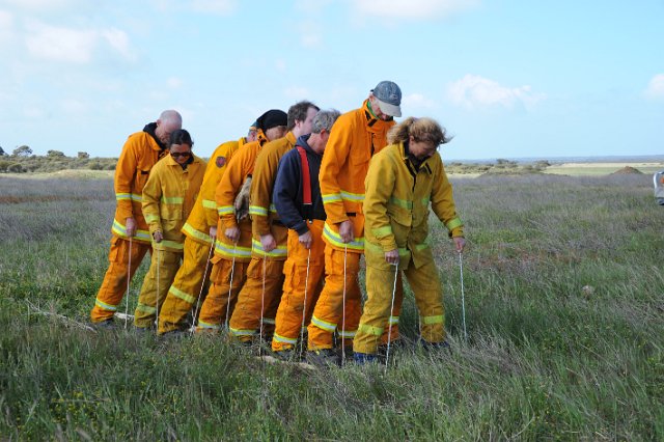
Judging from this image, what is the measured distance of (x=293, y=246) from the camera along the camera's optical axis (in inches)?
215

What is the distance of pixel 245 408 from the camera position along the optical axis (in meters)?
3.93

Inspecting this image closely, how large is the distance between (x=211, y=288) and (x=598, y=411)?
3.73m

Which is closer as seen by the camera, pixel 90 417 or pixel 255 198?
pixel 90 417

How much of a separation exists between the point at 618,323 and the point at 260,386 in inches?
107

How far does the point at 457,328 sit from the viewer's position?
5406mm

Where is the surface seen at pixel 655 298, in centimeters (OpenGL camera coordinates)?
(287, -69, -588)

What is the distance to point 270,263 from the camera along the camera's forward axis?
5758 millimetres

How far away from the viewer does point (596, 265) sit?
7.66m

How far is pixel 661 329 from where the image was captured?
4684 mm

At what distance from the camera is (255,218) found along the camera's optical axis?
18.4 ft

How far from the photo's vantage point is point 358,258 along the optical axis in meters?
5.19

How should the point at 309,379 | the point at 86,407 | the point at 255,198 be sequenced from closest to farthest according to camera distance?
the point at 86,407 < the point at 309,379 < the point at 255,198

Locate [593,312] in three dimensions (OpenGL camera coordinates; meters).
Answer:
(2.11, -0.74, -5.33)

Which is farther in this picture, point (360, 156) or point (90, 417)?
point (360, 156)

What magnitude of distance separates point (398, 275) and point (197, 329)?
1.90m

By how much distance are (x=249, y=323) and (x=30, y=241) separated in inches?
264

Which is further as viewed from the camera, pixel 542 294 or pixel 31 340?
pixel 542 294

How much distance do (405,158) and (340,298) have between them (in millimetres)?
1212

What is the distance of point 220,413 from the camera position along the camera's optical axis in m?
3.94

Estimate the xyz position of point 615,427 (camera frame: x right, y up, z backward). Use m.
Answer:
(1.34, -0.98, -3.14)

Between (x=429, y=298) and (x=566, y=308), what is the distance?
1.39 meters

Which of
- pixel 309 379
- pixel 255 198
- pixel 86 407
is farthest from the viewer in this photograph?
pixel 255 198
